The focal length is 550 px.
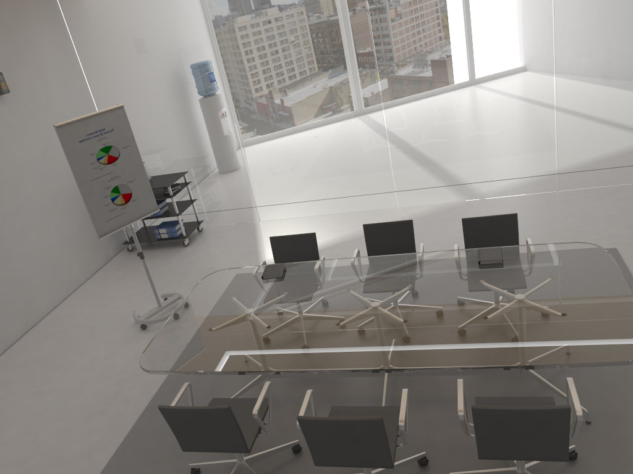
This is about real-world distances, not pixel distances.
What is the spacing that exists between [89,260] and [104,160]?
2423 mm

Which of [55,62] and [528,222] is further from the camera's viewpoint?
[55,62]

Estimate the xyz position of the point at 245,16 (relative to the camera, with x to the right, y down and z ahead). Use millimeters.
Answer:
(-816, -2549, 6324)

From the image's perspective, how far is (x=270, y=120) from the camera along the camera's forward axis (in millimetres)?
6807

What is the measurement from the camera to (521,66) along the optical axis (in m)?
5.92

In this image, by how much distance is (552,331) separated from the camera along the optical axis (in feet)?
9.84

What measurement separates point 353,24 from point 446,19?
1.01 m

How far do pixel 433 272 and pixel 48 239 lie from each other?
4586 mm

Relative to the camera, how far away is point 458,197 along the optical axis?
6.72 meters

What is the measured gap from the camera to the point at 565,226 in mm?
5616

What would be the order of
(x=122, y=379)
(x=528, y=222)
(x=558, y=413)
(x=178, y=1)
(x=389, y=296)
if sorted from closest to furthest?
(x=558, y=413) < (x=389, y=296) < (x=122, y=379) < (x=528, y=222) < (x=178, y=1)

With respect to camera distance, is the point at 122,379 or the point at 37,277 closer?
the point at 122,379

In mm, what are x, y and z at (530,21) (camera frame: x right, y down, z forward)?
(2234, -2253, 5718)

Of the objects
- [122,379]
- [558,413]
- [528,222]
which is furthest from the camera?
[528,222]

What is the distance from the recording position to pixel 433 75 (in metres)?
6.16

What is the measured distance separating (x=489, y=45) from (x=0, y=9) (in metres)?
5.27

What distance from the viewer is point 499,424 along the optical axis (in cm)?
252

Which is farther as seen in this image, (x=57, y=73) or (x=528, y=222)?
(x=57, y=73)

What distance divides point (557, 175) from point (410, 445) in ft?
13.8

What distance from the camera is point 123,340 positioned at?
5285mm

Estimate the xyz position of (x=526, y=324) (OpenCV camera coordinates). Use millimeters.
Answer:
(1191, 495, 3102)

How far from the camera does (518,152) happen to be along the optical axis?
6.33 meters

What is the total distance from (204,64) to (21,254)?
3.02 m
